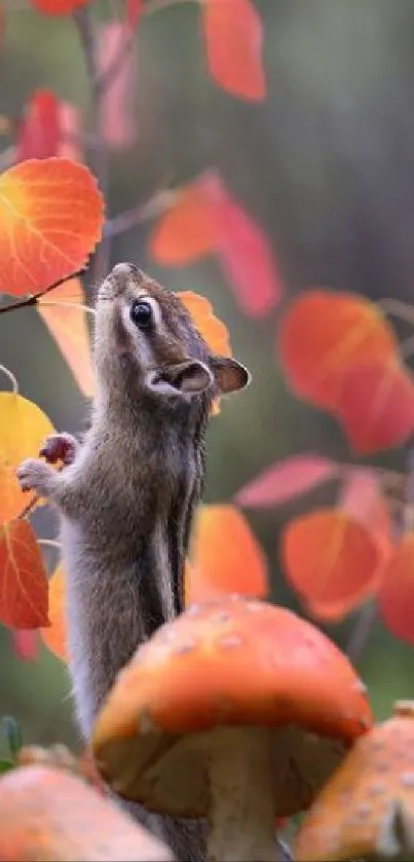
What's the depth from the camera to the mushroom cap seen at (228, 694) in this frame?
20.8 inches

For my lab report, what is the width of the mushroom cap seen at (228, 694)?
2.9 inches

